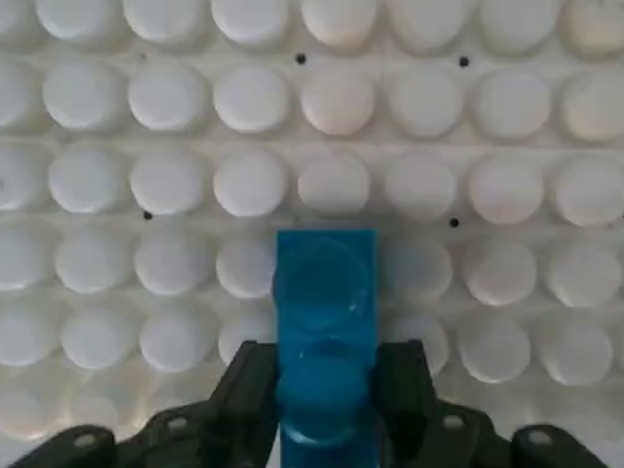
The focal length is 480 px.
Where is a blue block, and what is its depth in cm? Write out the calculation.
Position in the image: (324, 294)
Edges: (278, 366), (374, 366)
Size in pixels = 374 − 278 = 96 px
Physical size ≈ 2.6 cm
Distance from the camera = focal length × physical size ÷ size in pixels = 480 × 2.6 ÷ 96 = 13.0 cm
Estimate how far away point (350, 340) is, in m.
0.130
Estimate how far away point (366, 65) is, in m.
0.174
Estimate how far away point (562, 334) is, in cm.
18.8
